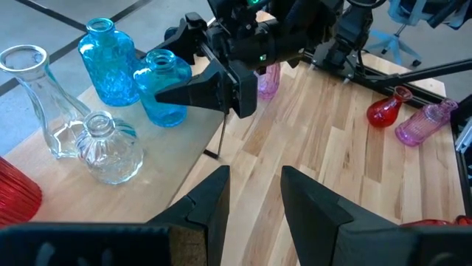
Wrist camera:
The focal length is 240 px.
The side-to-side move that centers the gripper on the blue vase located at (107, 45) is 16.4 centimeters left.
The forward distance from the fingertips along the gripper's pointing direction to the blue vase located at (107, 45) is 20.1 centimeters.
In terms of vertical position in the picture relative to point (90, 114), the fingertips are further down.
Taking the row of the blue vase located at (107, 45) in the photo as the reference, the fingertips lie below it.
